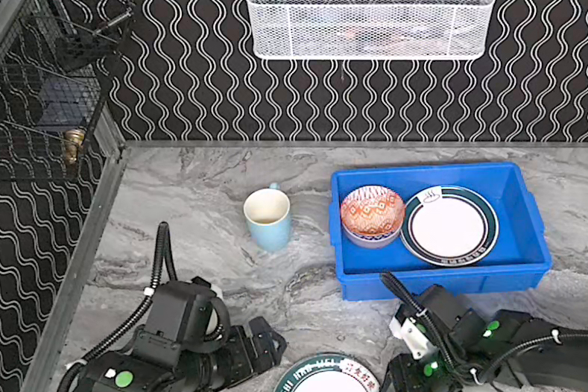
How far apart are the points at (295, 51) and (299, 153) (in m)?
0.32
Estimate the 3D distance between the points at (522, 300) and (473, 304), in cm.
9.0
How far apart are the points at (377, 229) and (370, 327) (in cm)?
18.3
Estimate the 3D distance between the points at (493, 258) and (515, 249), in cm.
7.5
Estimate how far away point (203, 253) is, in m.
1.05
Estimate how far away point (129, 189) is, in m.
1.15
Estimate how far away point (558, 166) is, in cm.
120.0
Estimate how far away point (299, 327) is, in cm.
95.7
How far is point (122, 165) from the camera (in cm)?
121.6
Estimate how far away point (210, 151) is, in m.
1.21
